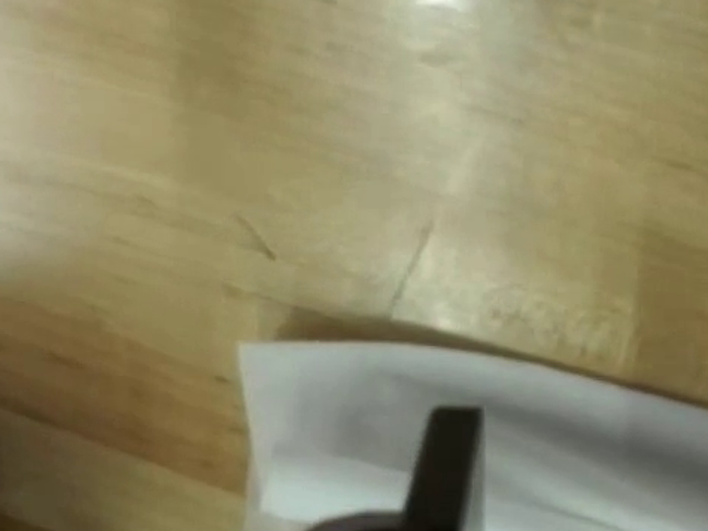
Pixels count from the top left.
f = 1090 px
<question>Which one is deeper in the image, the spot at (148, 397) or the spot at (476, 200)? Use a full sentence.</question>
<answer>In terms of distance to the camera, between the spot at (476, 200) and the spot at (148, 397) the larger belongs to the spot at (148, 397).</answer>
<question>What is the distance between the camera and the spot at (486, 42)? Roughly is fine. Use a full sentence.</question>
<answer>The distance from the camera to the spot at (486, 42) is 19 centimetres.</answer>
<question>Say the depth of the spot at (698, 236). Roughly is fine. Use a full sentence.</question>
<answer>The spot at (698, 236) appears at a camera distance of 18 centimetres.</answer>
